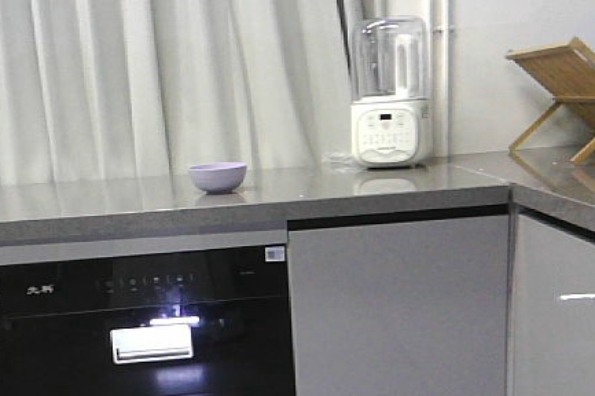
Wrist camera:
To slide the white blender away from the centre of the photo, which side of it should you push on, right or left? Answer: Left.
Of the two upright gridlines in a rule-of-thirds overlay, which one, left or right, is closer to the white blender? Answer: Right.
